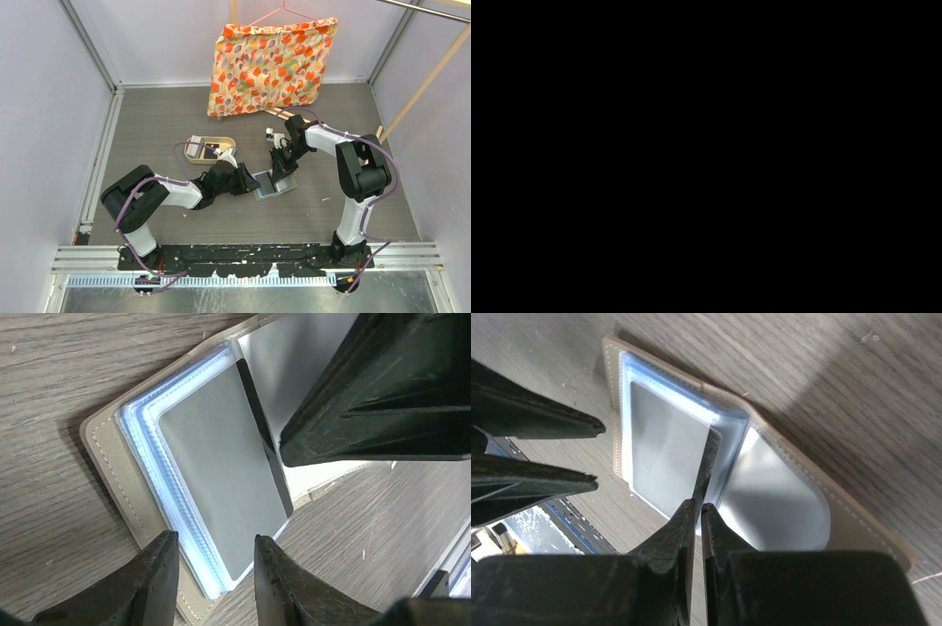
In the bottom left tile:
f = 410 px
gap fingertips the grey card at [217, 469]:
1.3 inches
